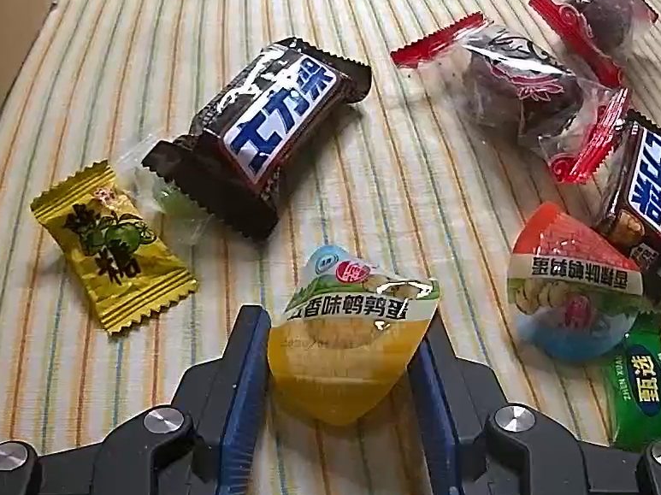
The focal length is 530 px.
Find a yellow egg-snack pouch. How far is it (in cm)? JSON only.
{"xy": [351, 328], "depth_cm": 11.2}
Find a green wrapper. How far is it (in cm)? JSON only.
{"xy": [636, 374], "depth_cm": 12.3}
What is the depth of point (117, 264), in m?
0.130
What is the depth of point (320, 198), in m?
0.159
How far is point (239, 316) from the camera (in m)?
0.116
